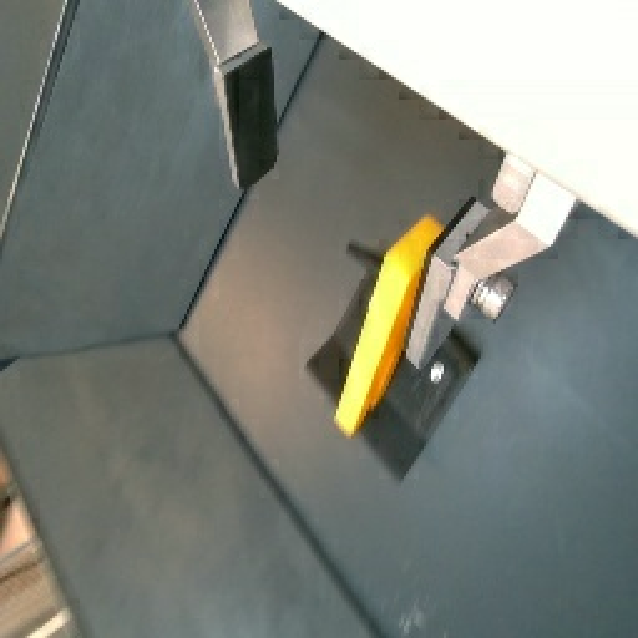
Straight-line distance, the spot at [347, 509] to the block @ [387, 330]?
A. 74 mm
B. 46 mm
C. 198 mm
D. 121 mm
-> C
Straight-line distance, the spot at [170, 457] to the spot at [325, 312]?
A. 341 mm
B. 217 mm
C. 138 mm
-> B
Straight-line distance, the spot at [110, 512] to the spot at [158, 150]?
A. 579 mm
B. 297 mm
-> B
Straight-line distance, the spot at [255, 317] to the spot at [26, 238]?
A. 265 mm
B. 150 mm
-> A
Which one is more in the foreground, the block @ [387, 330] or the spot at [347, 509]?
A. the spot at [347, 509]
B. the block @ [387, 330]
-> B
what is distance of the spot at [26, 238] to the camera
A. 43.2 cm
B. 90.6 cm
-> A
